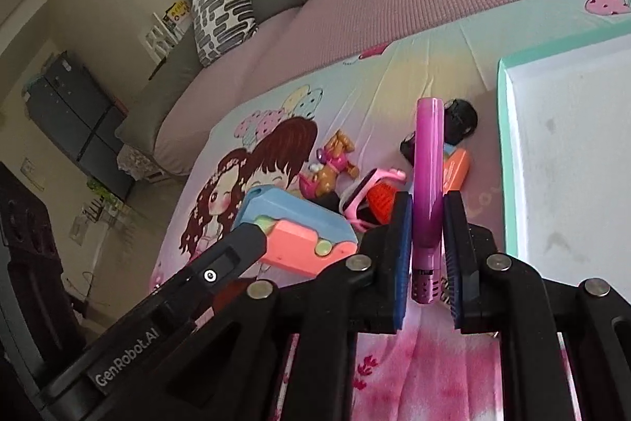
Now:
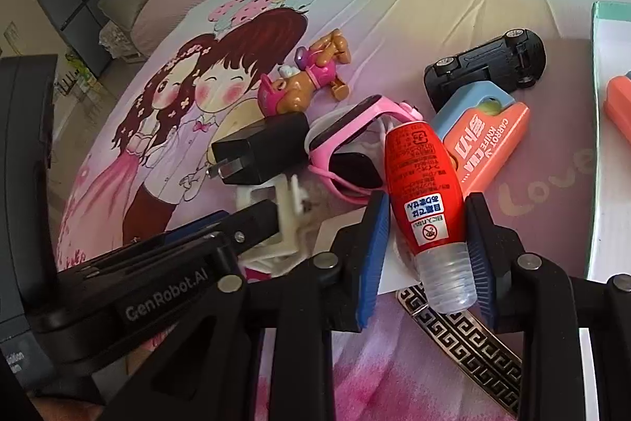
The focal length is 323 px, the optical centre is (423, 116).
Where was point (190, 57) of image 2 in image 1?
[230, 169]
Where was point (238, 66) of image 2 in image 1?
[275, 169]
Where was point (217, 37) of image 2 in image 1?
[249, 150]
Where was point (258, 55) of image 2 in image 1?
[288, 158]
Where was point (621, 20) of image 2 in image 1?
[523, 64]
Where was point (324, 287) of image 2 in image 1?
on the gripper
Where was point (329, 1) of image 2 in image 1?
[328, 105]
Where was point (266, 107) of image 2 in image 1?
[308, 194]
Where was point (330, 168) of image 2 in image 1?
[357, 217]
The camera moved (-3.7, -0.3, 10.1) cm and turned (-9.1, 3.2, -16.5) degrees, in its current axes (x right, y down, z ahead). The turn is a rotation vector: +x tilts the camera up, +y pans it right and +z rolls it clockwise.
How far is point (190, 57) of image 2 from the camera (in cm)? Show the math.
Same point in image 1: (230, 169)
Lens distortion: too large to triangulate
Depth by eye ≈ 32.6 cm
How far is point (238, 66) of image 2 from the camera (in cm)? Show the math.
Same point in image 1: (275, 169)
Lens distortion: too large to triangulate
Depth by eye ≈ 27.9 cm
